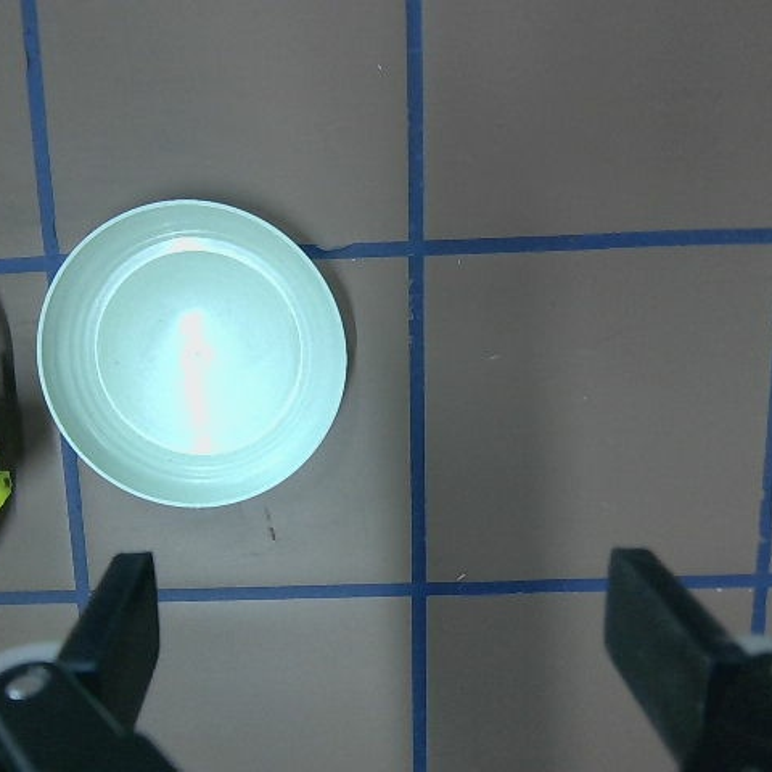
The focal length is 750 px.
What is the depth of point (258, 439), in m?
0.504
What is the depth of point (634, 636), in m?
0.131
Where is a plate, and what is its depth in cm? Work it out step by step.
Position in the image: (193, 338)
Edge pixels: (80, 244), (301, 464)
Apparent size = sqrt((301 - 80)^2 + (464 - 244)^2) = 312 px
Actual size: about 19.7 cm
Depth = focal length * actual size / apparent size = 750 * 19.7 / 312 = 47.4 cm
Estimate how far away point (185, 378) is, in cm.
49.9
